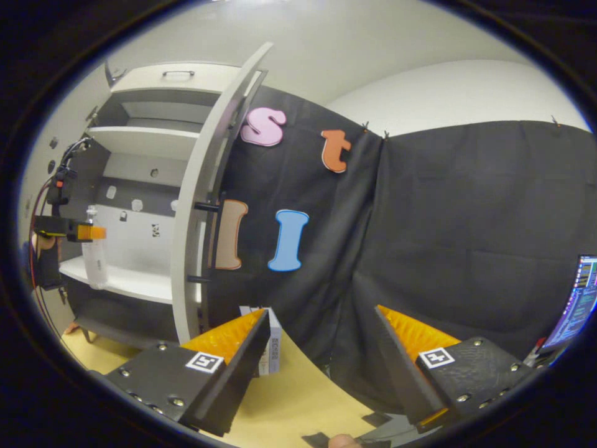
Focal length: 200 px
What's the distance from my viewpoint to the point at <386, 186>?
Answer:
Looks like 96.1 cm.
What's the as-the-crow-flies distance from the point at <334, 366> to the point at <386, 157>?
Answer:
I'd say 159.5 cm.
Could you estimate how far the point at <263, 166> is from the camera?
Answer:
About 83.6 cm from the camera.
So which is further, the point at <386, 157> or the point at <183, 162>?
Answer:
The point at <386, 157>, I'd say.
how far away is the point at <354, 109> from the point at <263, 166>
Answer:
It comes to 118.3 cm.
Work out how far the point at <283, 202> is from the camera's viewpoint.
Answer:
That's 89.1 cm.
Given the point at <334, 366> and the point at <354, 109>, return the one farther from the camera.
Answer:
Probably the point at <354, 109>.
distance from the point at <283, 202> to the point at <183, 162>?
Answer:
I'd say 47.7 cm.
